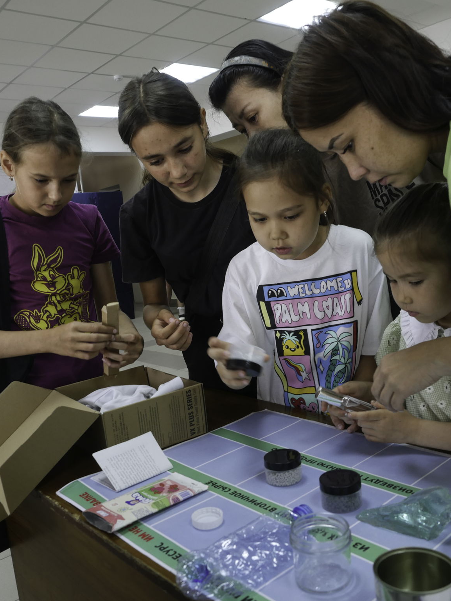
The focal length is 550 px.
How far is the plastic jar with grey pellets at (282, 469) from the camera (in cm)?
104.6
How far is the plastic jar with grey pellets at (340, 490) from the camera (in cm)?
92.8
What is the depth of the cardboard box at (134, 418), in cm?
132.6
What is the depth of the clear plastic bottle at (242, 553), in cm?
81.2
